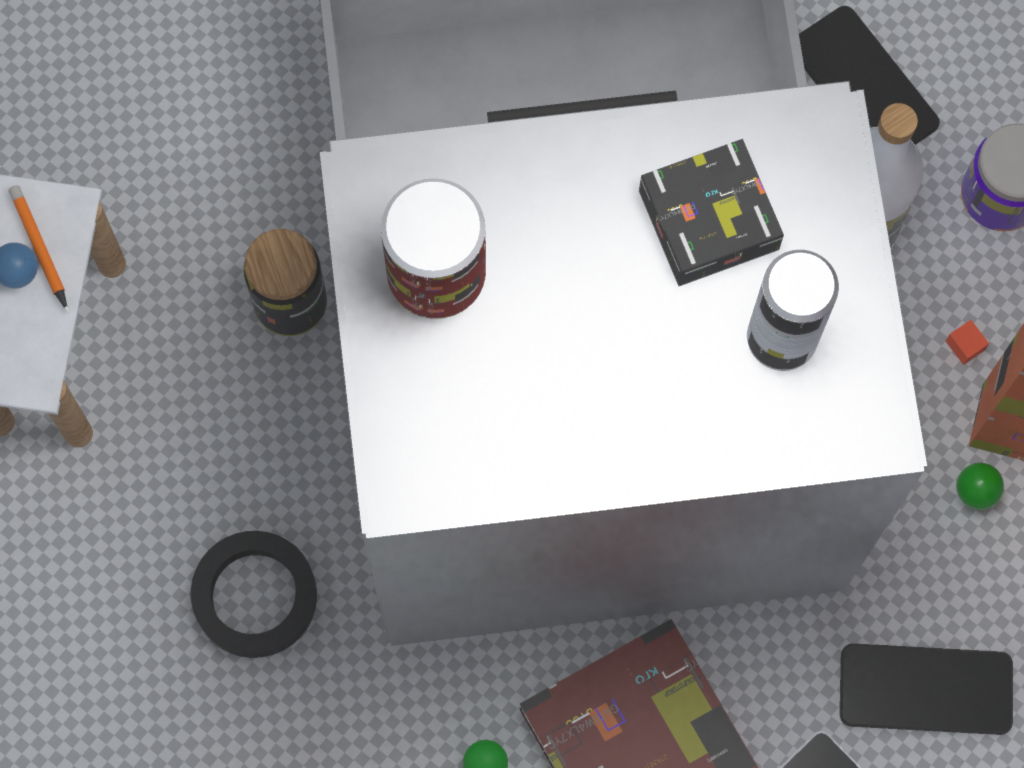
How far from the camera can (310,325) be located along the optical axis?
8.027ft

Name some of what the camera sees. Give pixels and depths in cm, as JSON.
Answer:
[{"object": "ball", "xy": [980, 486], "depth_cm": 238.5}, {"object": "can", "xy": [434, 248], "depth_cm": 188.1}]

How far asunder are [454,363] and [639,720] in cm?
50.2

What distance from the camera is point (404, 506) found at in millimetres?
1945

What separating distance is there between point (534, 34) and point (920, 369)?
472 millimetres

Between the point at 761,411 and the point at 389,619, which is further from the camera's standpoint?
the point at 389,619

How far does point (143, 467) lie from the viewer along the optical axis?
243.0 cm

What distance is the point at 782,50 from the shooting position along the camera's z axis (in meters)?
2.293

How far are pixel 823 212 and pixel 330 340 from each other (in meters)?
0.614

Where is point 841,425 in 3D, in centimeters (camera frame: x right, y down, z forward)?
(24.2, 3.1, 196.2)

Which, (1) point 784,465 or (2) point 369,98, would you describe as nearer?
(1) point 784,465

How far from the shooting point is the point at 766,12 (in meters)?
2.359

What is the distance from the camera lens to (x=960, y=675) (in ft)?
7.791

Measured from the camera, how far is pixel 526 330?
6.497ft

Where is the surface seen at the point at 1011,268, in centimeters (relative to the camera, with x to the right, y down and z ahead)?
(46.5, -10.8, 248.4)

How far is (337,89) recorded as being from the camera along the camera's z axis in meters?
2.231

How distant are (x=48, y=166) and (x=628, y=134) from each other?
0.713 meters
